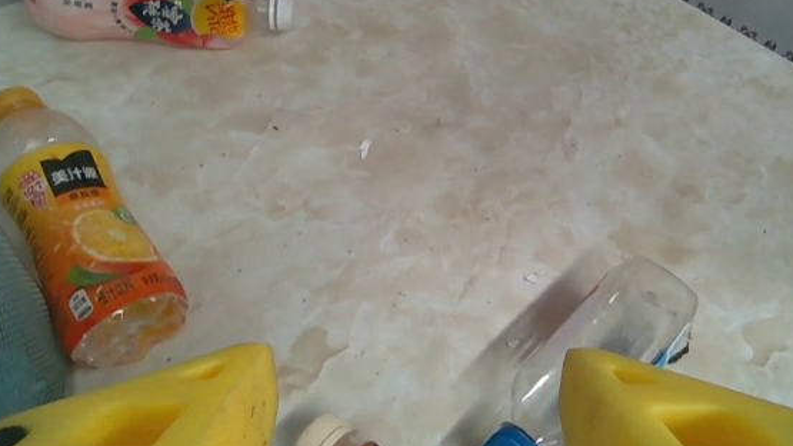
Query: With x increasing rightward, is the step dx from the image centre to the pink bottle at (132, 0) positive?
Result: No.
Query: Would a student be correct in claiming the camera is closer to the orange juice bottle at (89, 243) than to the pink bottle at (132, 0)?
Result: Yes.
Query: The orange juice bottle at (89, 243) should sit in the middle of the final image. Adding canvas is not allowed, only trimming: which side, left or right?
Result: Right.
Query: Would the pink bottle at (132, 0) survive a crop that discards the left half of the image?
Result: No.
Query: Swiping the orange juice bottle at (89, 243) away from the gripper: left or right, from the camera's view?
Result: Left.
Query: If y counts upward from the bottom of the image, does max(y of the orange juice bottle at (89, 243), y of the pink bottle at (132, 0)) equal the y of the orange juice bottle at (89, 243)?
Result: No.
